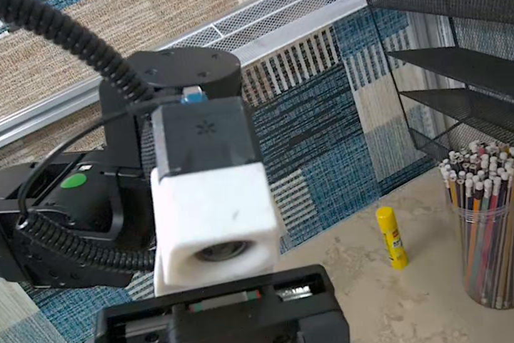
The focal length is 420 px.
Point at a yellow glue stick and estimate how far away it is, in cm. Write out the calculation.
Pixel: (384, 213)
Edge pixels: (382, 206), (401, 268)
Size in pixels = sqrt((401 - 382)**2 + (268 - 206)**2) = 65 px
Real size ~ 10.2 cm
Distance from the camera = focal length * real size / size in pixels = 420 * 10.2 / 65 = 65.9 cm
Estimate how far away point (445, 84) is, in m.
0.78
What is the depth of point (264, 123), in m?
0.76
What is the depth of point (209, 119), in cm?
13.6
